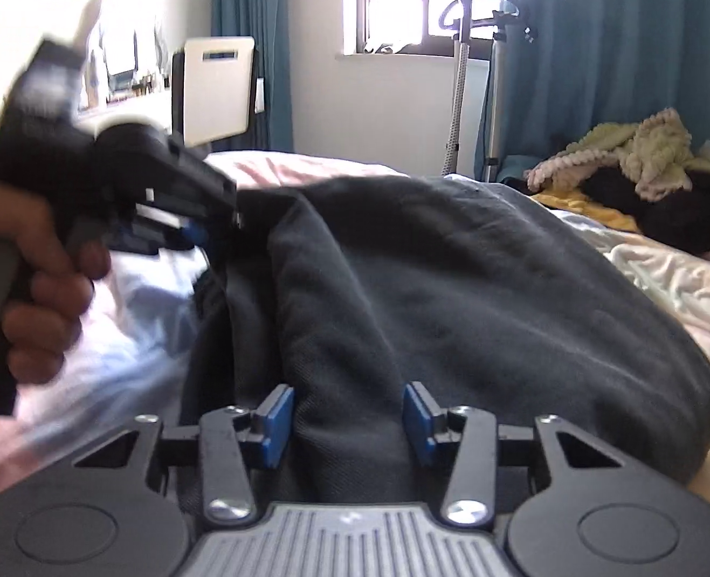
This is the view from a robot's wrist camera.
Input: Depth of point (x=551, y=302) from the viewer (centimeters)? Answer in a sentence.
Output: From the viewpoint of this photo, point (x=551, y=302) is 18.7 cm away.
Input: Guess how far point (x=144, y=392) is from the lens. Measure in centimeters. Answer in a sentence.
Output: The camera is separated from point (x=144, y=392) by 22.4 cm.
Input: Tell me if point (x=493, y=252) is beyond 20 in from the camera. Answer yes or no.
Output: No.
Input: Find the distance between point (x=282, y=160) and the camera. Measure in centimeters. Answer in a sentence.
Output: The distance between the lens and point (x=282, y=160) is 55.7 cm.
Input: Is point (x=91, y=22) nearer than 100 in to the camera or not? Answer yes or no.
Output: Yes.
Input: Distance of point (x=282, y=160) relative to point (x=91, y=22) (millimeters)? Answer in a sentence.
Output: Measured in 3D, the distance from point (x=91, y=22) to point (x=282, y=160) is 1392 mm.
